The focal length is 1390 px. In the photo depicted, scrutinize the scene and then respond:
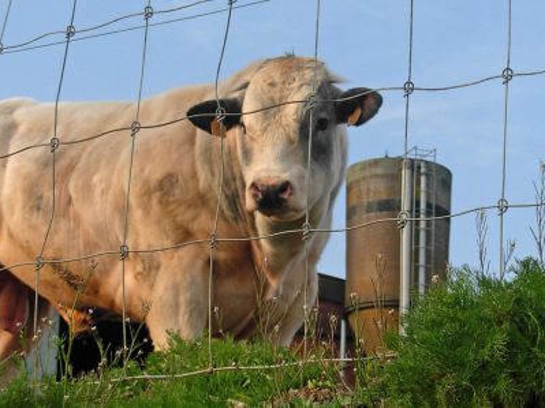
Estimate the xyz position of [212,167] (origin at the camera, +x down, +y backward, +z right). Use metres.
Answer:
(-0.21, -8.06, -0.35)

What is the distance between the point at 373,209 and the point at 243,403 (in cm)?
1383

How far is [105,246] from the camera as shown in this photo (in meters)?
8.42

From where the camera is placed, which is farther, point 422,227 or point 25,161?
point 422,227

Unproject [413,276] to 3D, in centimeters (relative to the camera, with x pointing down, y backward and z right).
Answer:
(78, -1503, 152)

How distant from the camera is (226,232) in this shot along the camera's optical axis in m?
8.04

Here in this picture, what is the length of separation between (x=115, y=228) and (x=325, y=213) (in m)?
1.27

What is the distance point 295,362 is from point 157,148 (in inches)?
137

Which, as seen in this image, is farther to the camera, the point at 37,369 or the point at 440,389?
the point at 37,369

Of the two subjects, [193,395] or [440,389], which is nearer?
[440,389]

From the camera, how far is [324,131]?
7.84m

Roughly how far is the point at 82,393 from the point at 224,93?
364 cm

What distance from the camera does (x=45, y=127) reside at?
933 centimetres

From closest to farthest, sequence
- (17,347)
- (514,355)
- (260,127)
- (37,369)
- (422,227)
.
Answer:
(514,355)
(37,369)
(260,127)
(17,347)
(422,227)

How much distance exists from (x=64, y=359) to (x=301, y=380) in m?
0.86

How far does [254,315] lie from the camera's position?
7.78 metres

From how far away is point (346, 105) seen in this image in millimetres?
7846

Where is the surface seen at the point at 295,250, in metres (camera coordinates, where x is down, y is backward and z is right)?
(0.27, -8.04, 0.13)

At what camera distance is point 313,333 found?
4.87 m

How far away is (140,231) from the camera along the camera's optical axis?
8.10 meters

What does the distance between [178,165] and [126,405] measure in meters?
3.28

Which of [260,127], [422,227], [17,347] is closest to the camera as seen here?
[260,127]

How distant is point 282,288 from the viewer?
8.03m
